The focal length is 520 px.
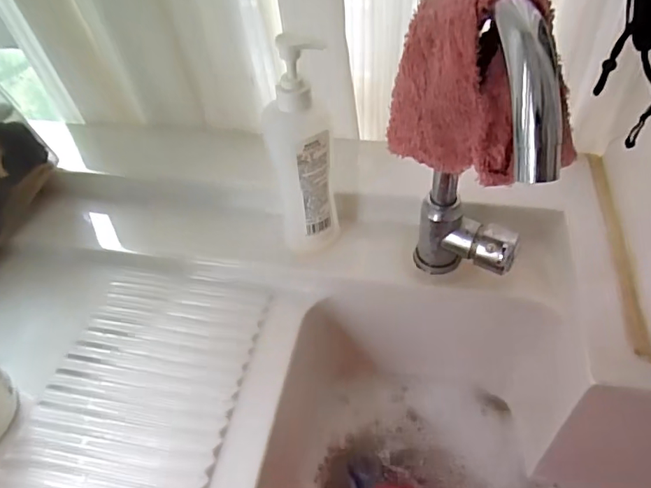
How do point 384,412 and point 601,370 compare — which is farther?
point 384,412

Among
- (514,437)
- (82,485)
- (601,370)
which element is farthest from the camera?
(514,437)

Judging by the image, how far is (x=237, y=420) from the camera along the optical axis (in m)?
0.455

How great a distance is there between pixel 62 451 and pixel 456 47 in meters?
0.480

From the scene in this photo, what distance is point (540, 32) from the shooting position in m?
0.264

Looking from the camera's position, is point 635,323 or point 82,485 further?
point 82,485

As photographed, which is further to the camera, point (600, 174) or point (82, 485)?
point (600, 174)

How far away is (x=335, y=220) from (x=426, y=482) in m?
0.284

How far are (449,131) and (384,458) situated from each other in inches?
14.05

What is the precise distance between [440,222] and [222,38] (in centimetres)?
30.7

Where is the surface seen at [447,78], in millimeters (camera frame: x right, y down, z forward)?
(76, -102, 319)

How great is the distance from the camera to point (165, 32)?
0.575 metres

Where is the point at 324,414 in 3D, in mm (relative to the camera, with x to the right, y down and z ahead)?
(-1, 186, 564)

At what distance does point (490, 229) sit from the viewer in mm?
488

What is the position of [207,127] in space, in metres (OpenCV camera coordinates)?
(-0.155, -0.152, 0.676)

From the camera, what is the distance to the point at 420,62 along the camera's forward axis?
0.359m

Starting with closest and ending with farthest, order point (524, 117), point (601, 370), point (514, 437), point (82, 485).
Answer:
point (524, 117) < point (601, 370) < point (82, 485) < point (514, 437)

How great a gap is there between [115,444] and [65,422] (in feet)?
0.211

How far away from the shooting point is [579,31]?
48.6 centimetres

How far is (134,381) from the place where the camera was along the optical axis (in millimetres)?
567

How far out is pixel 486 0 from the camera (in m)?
0.281

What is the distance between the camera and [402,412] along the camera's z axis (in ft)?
1.887

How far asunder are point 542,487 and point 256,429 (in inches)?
11.39
